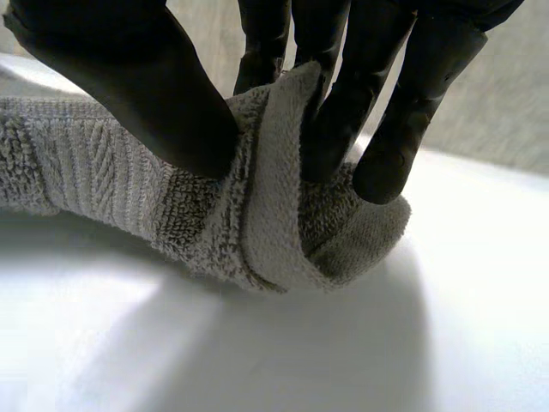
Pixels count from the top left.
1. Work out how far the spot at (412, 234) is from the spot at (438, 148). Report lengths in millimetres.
Approximately 300 millimetres.
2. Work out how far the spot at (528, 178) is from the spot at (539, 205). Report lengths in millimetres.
Approximately 103 millimetres.
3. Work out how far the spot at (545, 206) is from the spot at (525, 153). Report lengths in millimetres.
Approximately 133 millimetres.
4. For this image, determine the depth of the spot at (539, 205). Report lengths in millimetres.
Approximately 446 millimetres.
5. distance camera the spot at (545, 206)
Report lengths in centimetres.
Approximately 44.5 centimetres.
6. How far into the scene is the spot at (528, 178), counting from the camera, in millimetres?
Approximately 527 millimetres.
